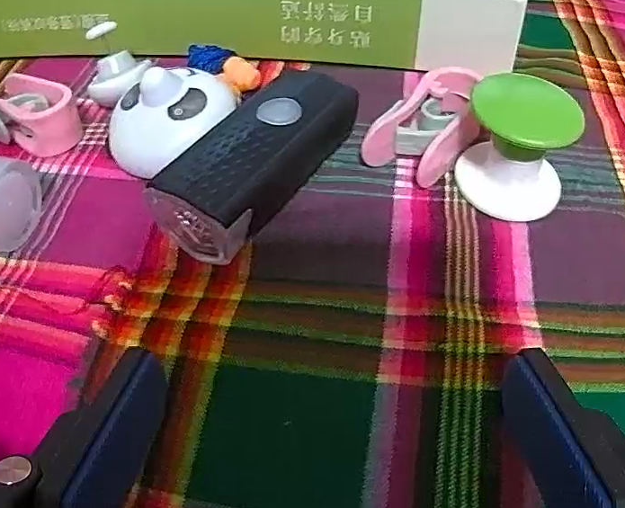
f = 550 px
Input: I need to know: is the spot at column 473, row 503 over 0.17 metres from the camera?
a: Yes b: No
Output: b
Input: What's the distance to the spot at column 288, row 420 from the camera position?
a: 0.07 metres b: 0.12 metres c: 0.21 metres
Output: b
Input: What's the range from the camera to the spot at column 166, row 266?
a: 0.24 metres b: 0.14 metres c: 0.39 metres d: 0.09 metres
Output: b
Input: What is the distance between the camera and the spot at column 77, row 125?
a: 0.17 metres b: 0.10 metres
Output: a
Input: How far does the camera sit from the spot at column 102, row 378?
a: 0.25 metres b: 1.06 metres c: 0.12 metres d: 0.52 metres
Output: c
